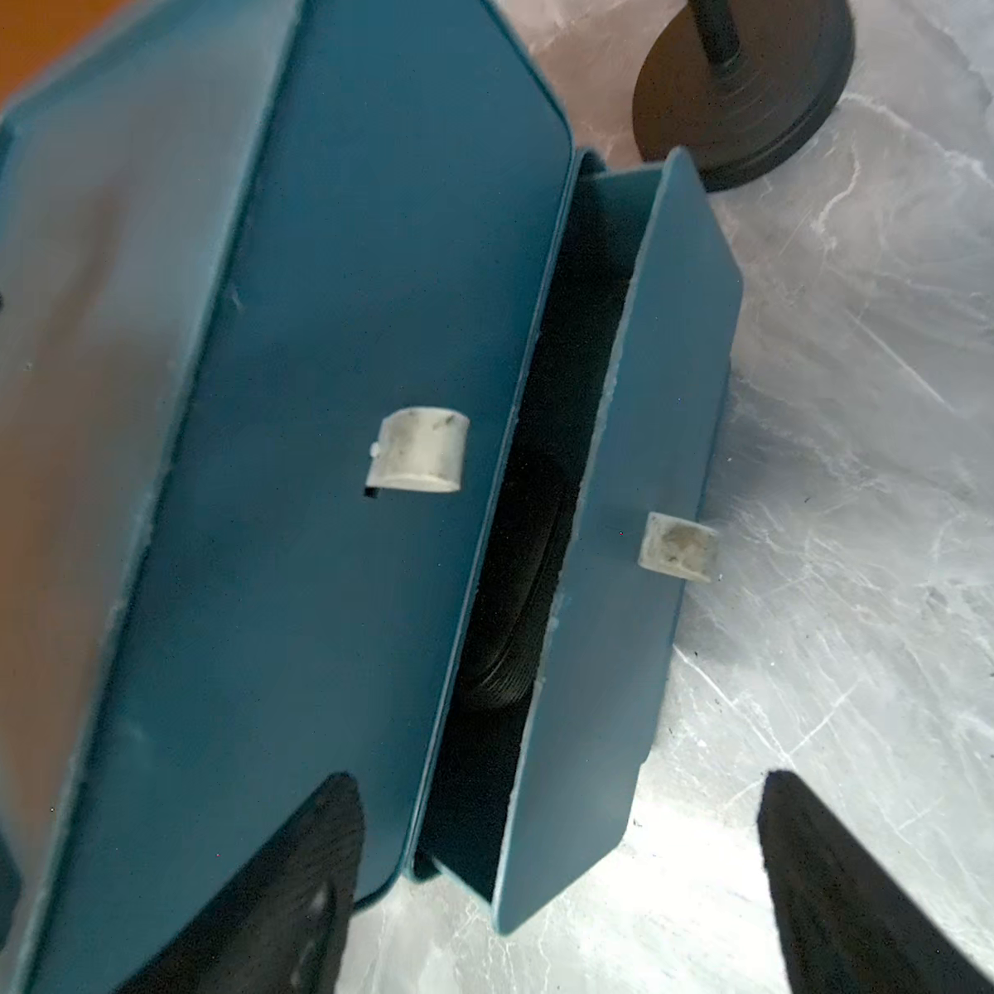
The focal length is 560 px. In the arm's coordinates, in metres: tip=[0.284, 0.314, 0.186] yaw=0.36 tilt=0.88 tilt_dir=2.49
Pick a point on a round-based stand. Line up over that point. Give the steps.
Round-based stand: pixel (748, 64)
Spot straight below the gripper: (784, 707)
Error right in the image ≈ 0.012 m, ignoring height (the point only appears left of the landing spot because of the viewpoint)
Error up in the image ≈ 0.290 m
Image right, in the arm's axes = (cos(yaw), sin(yaw)) = (cos(0.36), sin(0.36)) = (0.936, 0.352)
Image up, in the arm's axes = (-sin(yaw), cos(yaw)) = (-0.352, 0.936)
Move = error right * image right + error up * image up = 0.012 * (0.936, 0.352) + 0.290 * (-0.352, 0.936) = (-0.091, 0.276) m
Target = tip + move = (0.284, 0.314) + (-0.091, 0.276) = (0.193, 0.590) m
Distance to move = sqrt((-0.091)^2 + 0.276^2) = 0.291 m
Lined up to begin with (within 0.02 m)? 0.291 >= 0.02, so no
